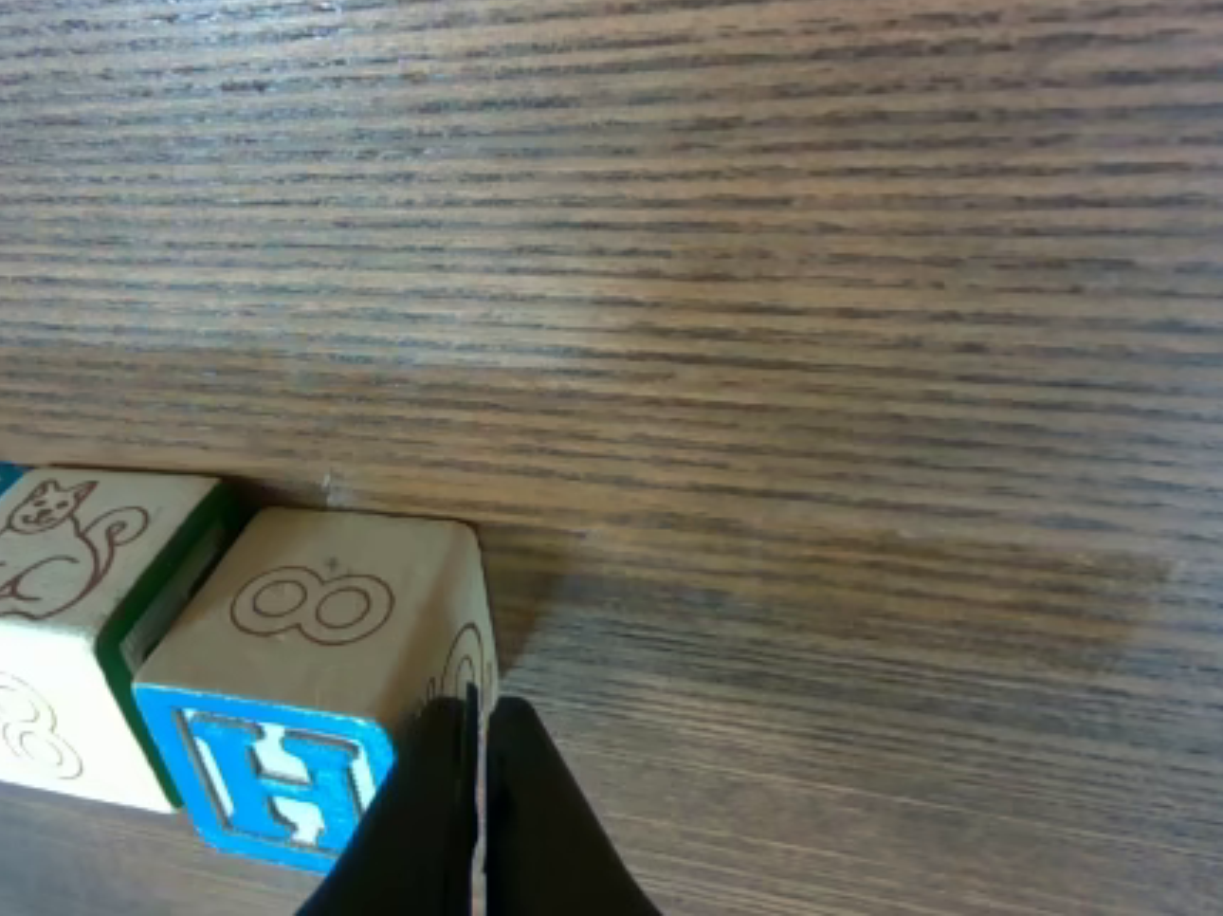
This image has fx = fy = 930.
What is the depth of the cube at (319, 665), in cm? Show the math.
Actual span ≈ 4.3 cm
Opposite edges: (185, 805), (455, 525)
Span in the image = √((455 - 185)² + (805 - 525)²) = 389 px
Depth = focal length · actual span / span in the image = 930 · 4.3 / 389 = 10.3 cm
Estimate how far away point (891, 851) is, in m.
0.12
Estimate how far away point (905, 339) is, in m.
0.09
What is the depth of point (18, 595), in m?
0.10
